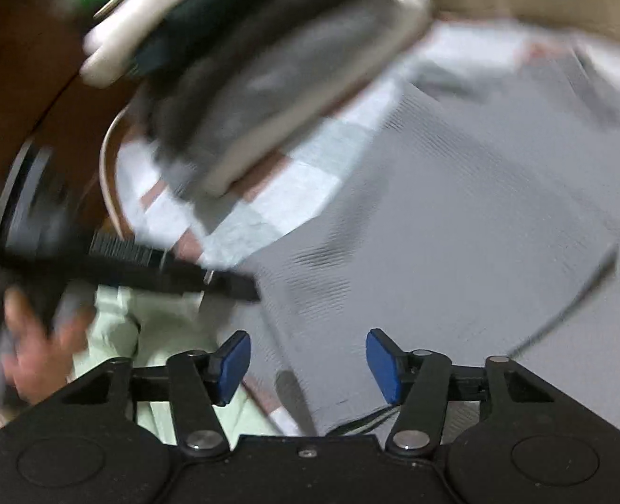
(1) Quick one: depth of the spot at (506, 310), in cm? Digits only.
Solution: 16.3
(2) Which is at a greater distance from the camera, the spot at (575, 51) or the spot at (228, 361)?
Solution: spot at (575, 51)
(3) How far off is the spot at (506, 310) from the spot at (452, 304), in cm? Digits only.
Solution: 3.1
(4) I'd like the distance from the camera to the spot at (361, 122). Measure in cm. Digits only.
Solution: 34.0
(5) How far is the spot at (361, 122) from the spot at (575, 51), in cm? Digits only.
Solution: 25.1
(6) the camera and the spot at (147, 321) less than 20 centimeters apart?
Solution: No
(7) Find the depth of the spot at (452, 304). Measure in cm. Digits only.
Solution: 18.1
